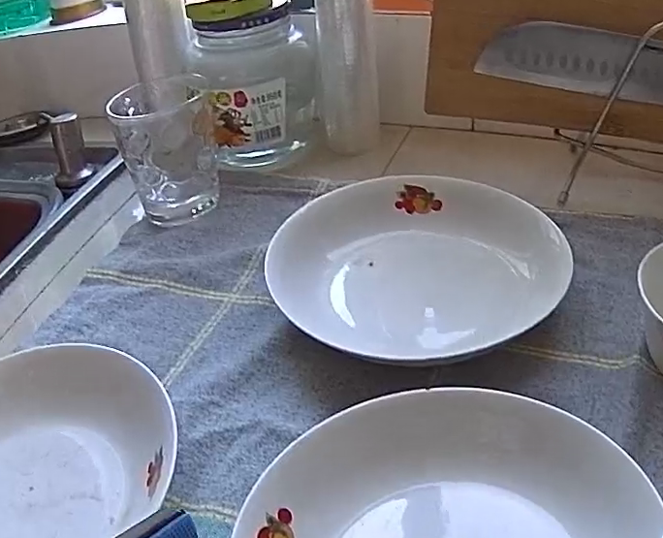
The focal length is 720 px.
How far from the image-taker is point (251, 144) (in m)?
0.594

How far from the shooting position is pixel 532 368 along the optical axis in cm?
38.1

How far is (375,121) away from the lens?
0.610 m

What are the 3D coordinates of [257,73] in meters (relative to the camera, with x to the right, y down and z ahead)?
(-0.062, -0.157, 0.565)

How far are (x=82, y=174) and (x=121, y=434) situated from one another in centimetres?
36.8

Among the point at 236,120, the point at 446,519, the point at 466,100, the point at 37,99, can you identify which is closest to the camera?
the point at 446,519

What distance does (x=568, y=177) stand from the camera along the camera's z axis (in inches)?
20.38

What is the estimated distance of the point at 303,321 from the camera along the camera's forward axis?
399 mm

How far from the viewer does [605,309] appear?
0.414 metres

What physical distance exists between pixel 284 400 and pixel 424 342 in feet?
0.284

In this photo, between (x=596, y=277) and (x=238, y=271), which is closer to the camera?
(x=596, y=277)

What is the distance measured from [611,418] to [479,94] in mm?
275

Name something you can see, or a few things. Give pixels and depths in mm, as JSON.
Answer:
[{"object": "grey-green cloth", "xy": [224, 308], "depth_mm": 456}]

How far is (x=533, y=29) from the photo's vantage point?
49.1 cm

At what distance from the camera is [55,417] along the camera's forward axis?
37.9 cm

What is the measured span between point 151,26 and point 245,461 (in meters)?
0.418

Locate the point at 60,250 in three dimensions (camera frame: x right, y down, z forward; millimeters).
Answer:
(-217, -19, 549)
